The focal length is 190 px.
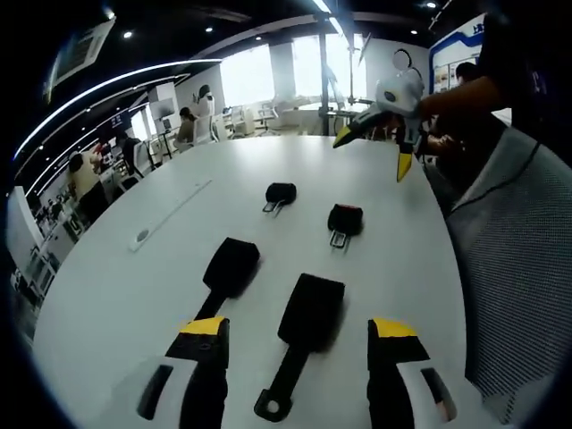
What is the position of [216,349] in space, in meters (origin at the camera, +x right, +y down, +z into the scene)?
(-0.037, 0.056, 0.070)

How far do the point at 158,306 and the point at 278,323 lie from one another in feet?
0.564

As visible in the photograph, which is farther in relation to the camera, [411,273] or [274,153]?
[274,153]

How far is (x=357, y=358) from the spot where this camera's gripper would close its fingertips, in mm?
91

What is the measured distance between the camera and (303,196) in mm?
358

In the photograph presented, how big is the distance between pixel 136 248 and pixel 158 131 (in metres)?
3.392

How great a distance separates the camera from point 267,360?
5.94 inches

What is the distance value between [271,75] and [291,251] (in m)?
4.110

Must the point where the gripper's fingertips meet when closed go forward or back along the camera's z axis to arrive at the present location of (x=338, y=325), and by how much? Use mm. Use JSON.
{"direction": "forward", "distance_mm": 58}

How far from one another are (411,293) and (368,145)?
0.555m

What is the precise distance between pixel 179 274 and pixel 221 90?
4765 millimetres

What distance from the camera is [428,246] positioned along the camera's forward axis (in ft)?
0.764

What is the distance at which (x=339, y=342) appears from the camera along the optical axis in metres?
0.159

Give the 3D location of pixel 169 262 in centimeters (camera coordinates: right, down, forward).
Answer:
(-20.6, 5.4, 25.5)

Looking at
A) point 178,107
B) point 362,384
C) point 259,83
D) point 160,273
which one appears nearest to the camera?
point 362,384

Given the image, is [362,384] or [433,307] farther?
[433,307]

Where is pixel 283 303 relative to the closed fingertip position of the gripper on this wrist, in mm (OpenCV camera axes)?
(-17, 25, 84)

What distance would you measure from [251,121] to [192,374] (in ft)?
12.477

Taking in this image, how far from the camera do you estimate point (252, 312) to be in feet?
0.633

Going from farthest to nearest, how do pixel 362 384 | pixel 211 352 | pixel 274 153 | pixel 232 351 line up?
pixel 274 153
pixel 232 351
pixel 362 384
pixel 211 352

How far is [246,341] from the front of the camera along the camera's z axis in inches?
6.55

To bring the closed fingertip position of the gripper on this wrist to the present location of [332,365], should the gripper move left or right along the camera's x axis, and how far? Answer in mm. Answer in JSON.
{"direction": "right", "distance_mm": 30}

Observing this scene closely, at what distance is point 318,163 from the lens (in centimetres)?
47.4

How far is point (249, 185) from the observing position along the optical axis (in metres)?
0.416

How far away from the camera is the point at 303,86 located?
2795 mm

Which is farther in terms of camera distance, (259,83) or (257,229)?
(259,83)

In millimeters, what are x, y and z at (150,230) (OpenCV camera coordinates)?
(-322, 3, 329)
